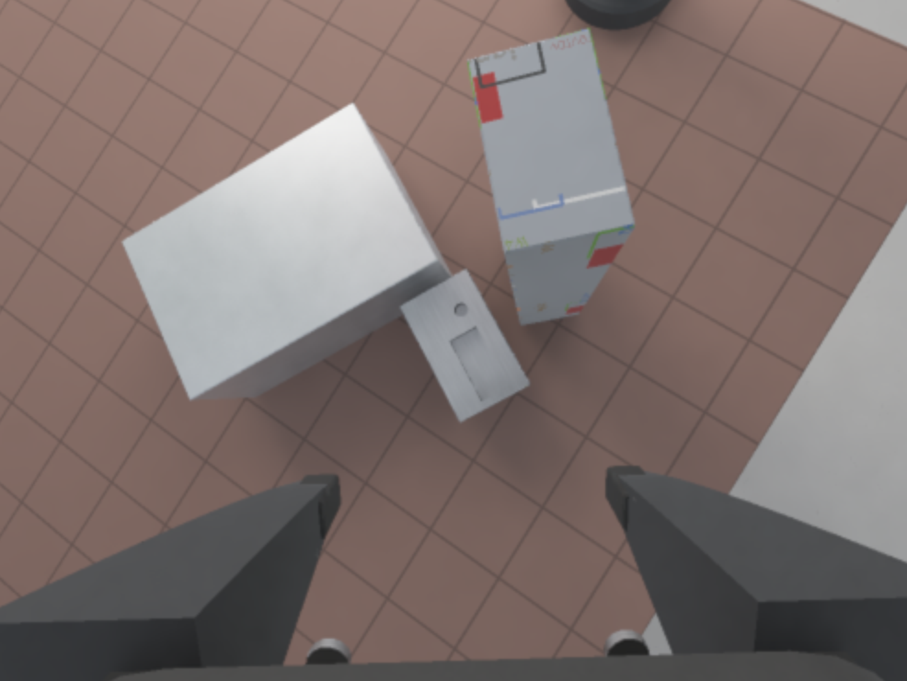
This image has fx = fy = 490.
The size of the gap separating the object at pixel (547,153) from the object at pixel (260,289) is 4.2 centimeters.
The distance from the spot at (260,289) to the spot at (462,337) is 13.4 centimeters.
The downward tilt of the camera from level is 79°.
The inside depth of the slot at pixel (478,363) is 0.8 centimeters.
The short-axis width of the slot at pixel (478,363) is 2.0 centimeters.
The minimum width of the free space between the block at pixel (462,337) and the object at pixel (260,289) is 0.7 centimeters.
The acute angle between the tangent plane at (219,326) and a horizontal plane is 0°.
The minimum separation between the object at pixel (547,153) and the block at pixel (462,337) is 1.5 centimeters.
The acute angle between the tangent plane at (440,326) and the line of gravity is 90°.
